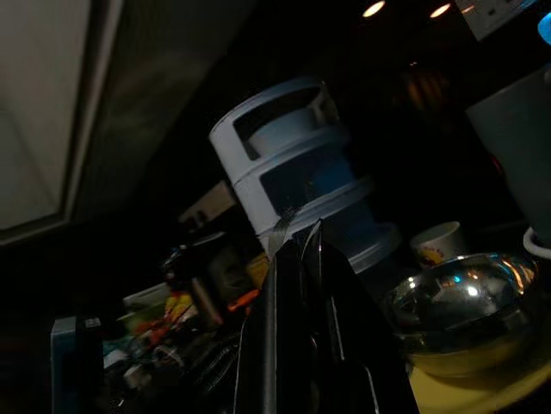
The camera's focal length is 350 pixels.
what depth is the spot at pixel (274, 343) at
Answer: Somewhere near 2.7 inches.
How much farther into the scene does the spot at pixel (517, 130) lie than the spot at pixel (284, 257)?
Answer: Looks like 11.7 inches.
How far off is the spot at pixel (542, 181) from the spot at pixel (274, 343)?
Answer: Straight line: 17.6 inches.
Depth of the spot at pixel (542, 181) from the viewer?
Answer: Roughly 15.4 inches.
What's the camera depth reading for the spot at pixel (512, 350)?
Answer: Its depth is about 11.5 inches.
